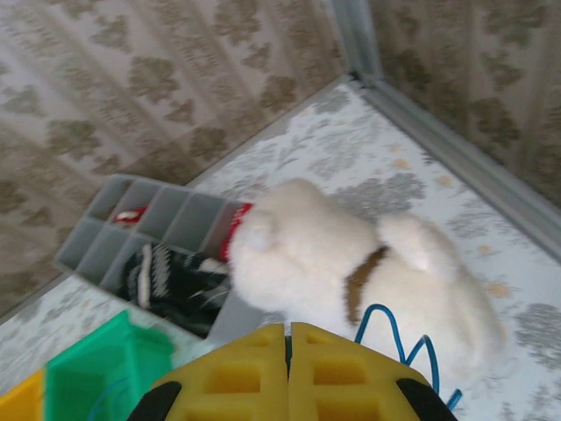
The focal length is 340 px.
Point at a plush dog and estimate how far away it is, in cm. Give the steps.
Pixel: (310, 262)
Opposite edges: (243, 220), (504, 338)
Span in pixels = √((504 − 243)² + (338 − 220)²) = 286 px
Real span ≈ 21.8 cm
Distance = focal length × real span / span in pixels = 340 × 21.8 / 286 = 25.9 cm
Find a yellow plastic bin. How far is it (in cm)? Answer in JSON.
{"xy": [22, 403], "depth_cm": 40.6}
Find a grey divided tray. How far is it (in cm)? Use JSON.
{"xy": [184, 218], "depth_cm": 43.3}
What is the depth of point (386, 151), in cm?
44.7
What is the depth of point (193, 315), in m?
0.345
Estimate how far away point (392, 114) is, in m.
0.476
